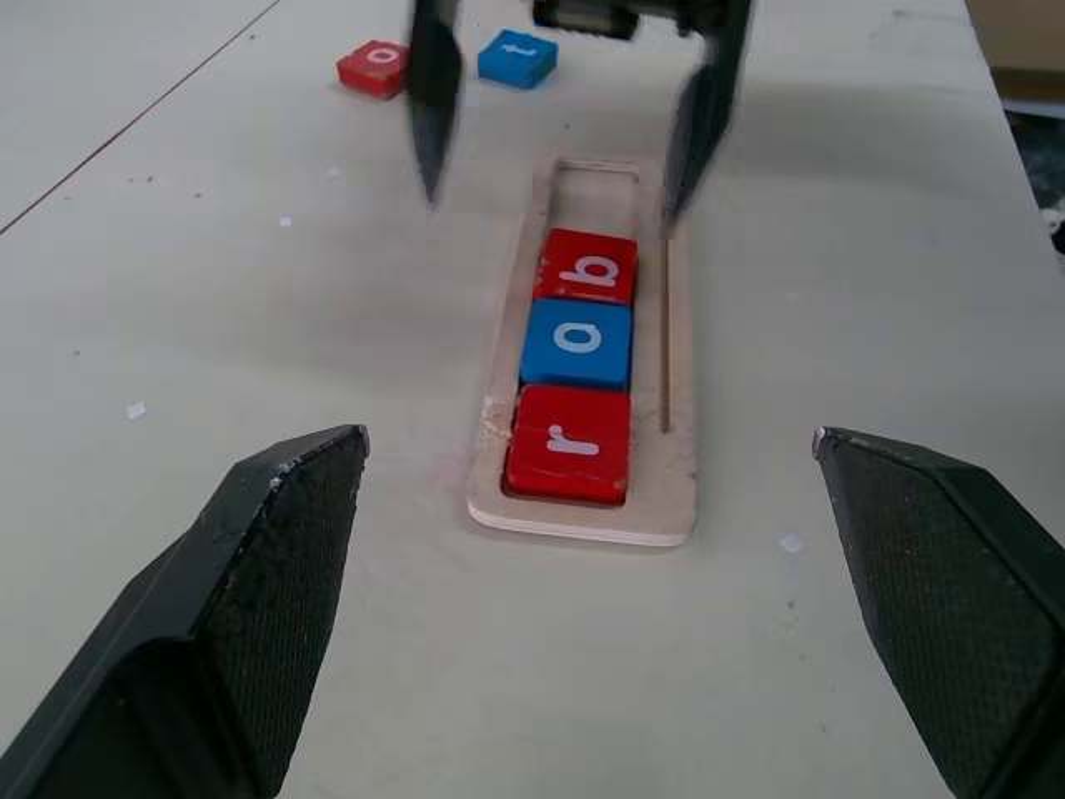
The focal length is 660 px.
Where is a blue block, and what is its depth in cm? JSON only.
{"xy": [515, 55], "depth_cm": 30.3}
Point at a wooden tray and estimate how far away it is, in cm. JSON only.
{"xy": [679, 491], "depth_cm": 16.8}
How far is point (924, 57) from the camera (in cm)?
33.8
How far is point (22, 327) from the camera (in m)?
0.196
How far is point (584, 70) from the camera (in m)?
0.315
